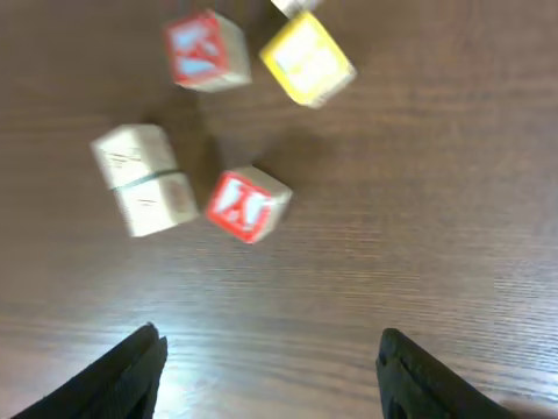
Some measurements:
From where this photo was taken, how far away is the spot at pixel (515, 334)?
Answer:
Its depth is about 20.0 cm.
How far is the spot at pixel (510, 326) from where the picture was taken?
Answer:
Roughly 20.0 cm from the viewpoint.
Say the depth of the spot at pixel (348, 19).
Answer:
19.5 cm or so.
camera to the spot at pixel (506, 389) distance pls
Answer:
About 20.7 cm.
Give me the difference in range between the spot at pixel (11, 136) and the spot at pixel (505, 90), the first being farther.
Answer:
Looks like 10.6 cm.
